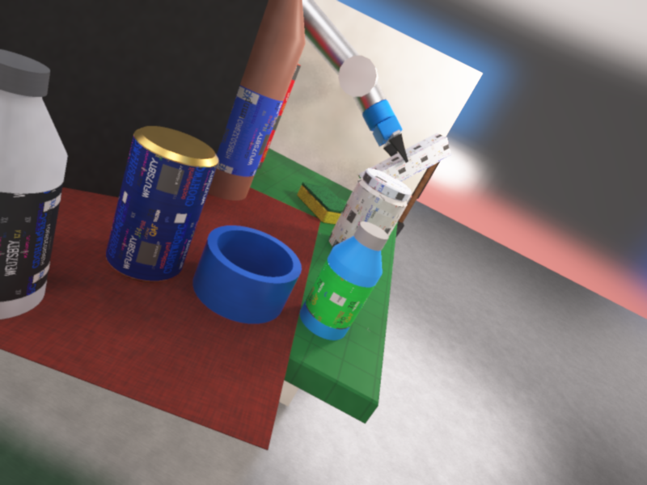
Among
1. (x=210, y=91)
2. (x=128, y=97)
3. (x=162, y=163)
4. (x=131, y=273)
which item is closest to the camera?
(x=162, y=163)

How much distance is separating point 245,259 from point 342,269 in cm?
11.8

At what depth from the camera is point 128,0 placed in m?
0.340

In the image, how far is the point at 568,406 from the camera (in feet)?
6.763

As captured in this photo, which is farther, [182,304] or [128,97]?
[128,97]

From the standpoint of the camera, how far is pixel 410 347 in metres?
1.874

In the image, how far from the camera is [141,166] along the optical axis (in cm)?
28.7

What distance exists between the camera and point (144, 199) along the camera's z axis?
11.62 inches

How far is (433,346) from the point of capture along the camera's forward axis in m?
1.981

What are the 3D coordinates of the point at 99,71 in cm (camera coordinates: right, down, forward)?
(-21.1, -16.2, 36.0)

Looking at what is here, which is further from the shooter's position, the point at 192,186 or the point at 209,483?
the point at 209,483

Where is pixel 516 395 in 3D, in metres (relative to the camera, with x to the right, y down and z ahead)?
(0.972, 0.773, 1.922)

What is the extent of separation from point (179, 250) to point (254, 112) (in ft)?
0.807

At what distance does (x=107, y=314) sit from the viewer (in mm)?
287

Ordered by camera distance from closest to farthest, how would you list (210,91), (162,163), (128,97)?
1. (162,163)
2. (128,97)
3. (210,91)

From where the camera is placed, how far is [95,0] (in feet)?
1.085

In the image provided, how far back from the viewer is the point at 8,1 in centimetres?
30.9

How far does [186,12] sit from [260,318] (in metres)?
0.297

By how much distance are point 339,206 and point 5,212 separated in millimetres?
496

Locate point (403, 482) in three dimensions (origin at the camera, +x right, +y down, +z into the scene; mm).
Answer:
(250, 754, 1195)

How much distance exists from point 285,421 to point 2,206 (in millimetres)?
1150

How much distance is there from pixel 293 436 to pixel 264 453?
0.112 m

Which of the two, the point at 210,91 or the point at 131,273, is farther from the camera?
the point at 210,91
